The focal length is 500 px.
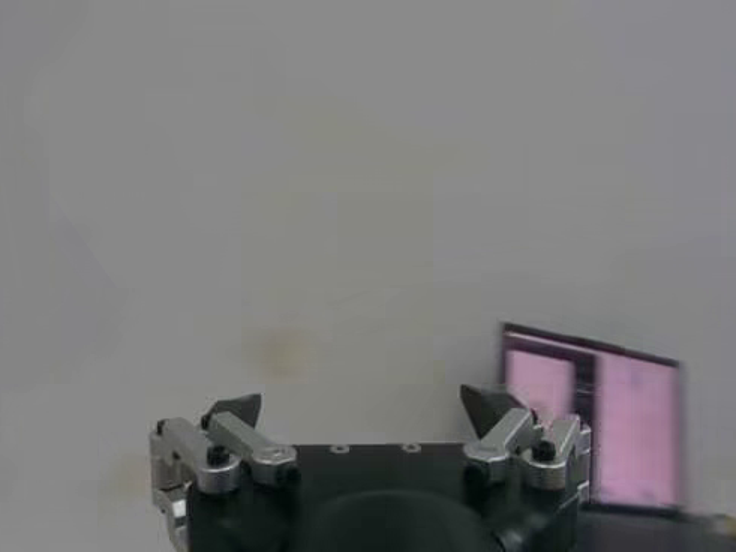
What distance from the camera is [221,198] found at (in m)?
0.666

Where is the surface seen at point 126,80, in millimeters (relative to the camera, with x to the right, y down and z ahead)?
(-313, -254, 625)

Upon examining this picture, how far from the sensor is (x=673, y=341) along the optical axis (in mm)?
927

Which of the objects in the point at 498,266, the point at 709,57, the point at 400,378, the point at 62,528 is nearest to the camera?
the point at 62,528

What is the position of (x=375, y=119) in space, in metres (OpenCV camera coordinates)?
(0.010, -0.241, 0.767)

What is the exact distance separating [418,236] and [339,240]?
13.0 centimetres

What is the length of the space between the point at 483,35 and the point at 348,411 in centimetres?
66.1

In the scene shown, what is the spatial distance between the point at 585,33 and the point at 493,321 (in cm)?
56.8

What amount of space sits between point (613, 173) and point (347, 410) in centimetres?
64.6

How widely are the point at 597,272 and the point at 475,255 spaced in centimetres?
24.4

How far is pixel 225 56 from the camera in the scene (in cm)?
69.4

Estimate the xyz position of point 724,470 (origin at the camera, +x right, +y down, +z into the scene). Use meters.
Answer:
(0.657, 0.358, 0.933)

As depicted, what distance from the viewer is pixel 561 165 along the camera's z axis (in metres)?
0.884

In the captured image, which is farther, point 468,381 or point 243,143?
point 468,381

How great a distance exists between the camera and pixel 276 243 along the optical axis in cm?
69.0

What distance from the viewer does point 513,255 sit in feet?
2.724

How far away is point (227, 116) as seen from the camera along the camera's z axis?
68.3 cm

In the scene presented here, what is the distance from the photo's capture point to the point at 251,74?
0.704m

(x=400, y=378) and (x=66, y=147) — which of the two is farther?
(x=400, y=378)

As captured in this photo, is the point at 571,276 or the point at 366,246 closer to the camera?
the point at 366,246

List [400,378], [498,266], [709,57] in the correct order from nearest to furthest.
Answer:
[400,378]
[498,266]
[709,57]

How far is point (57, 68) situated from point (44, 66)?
0.015 meters

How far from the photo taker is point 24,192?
57.6 cm
